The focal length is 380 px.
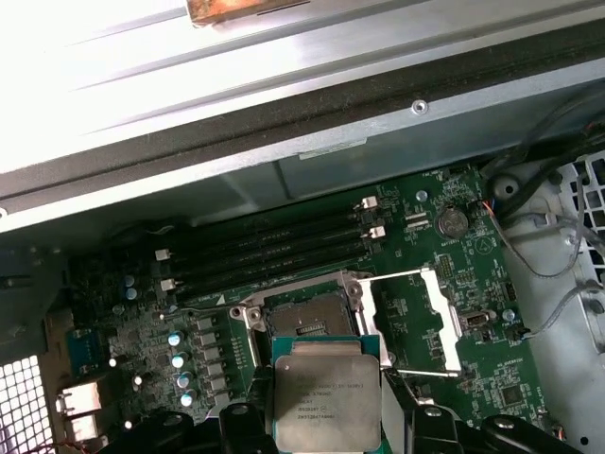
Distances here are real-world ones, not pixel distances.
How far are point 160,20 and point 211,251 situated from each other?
197 millimetres

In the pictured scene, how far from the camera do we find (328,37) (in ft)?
0.97

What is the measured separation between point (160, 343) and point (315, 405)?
152 mm

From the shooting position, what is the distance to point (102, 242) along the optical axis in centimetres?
23.9

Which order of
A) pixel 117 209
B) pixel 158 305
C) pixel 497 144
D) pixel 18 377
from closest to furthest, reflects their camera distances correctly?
pixel 117 209
pixel 18 377
pixel 497 144
pixel 158 305

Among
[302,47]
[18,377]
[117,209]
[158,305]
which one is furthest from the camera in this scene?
[302,47]

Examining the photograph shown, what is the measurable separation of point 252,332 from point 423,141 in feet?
0.54

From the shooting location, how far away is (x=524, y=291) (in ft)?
0.89

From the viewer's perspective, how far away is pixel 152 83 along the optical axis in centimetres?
30.0

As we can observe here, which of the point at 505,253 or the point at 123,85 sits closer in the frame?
the point at 505,253

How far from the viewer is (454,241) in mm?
262

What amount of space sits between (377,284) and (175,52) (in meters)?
0.24

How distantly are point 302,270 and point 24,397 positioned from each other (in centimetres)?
17.9

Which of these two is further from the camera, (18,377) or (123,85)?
(123,85)

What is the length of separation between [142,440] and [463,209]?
0.24m

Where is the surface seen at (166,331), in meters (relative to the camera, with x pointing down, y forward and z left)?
(0.070, 0.262, 0.094)

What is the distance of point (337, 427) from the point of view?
0.15 metres

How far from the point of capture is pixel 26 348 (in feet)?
0.72

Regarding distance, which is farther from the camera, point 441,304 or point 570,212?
point 570,212

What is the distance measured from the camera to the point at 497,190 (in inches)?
10.90

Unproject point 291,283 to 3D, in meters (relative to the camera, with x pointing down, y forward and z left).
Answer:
(0.035, 0.261, 0.007)

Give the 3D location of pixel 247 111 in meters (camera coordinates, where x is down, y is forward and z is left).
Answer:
(-0.038, 0.117, 0.017)

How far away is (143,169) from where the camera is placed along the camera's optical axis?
11.7 centimetres
